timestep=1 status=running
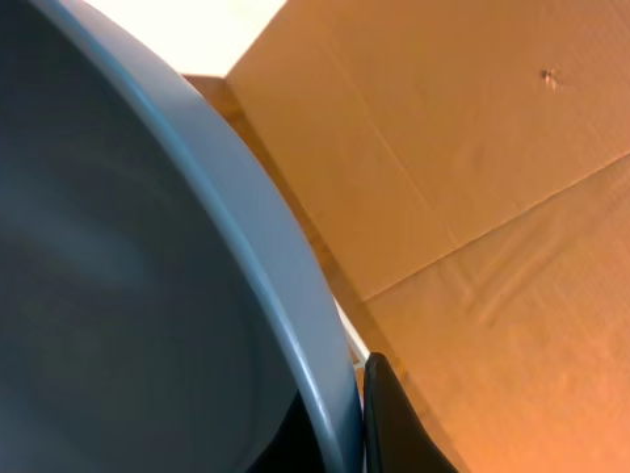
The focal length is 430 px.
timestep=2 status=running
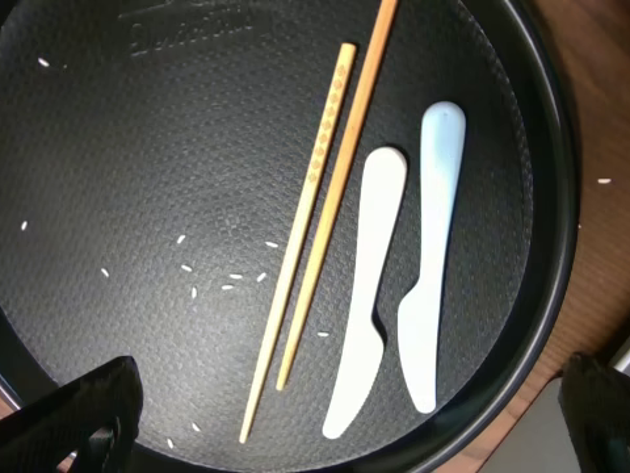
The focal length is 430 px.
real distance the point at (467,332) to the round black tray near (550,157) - 0.104 metres
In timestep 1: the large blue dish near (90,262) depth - 0.129 metres
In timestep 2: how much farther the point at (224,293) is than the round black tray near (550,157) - 0.052 metres
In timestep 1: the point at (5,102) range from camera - 0.113 metres
